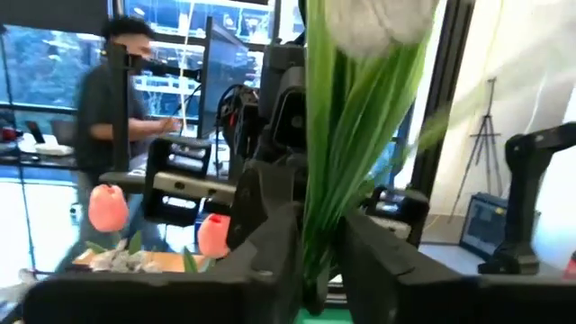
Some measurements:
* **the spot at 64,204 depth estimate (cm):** 279.6
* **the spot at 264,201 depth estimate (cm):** 15.0
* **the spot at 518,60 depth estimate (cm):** 286.4
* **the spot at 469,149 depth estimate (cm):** 329.2
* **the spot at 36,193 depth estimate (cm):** 289.3
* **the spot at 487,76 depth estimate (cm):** 293.8
